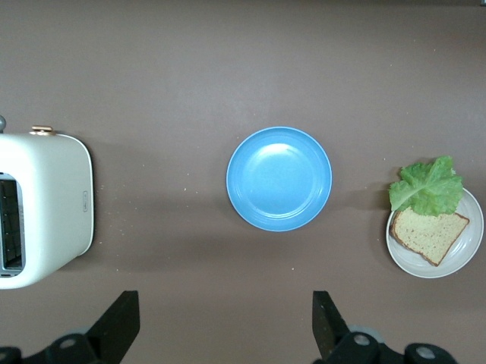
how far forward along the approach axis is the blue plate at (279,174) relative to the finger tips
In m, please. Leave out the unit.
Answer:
0.41
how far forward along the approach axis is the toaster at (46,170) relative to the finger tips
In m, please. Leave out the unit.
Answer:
0.26
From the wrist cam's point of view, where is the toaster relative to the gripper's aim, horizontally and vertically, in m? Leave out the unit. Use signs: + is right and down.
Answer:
[-0.27, -0.06]
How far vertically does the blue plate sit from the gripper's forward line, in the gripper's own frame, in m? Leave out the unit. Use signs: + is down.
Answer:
-0.05
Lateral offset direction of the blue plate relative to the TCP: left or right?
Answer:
right
